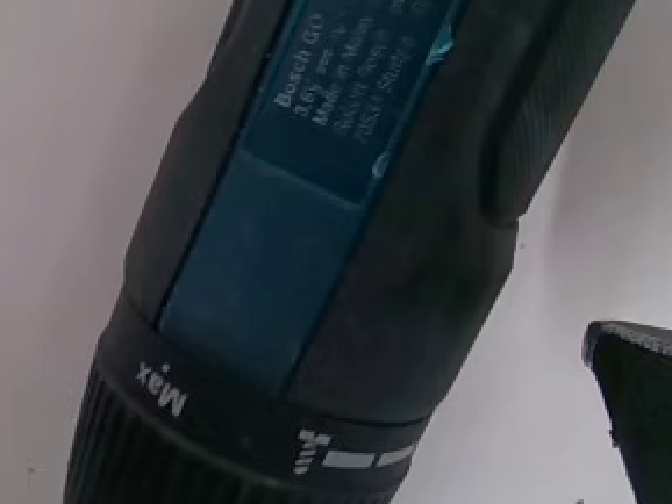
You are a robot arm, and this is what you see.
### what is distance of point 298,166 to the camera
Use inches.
3.9

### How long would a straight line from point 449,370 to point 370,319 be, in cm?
1.5

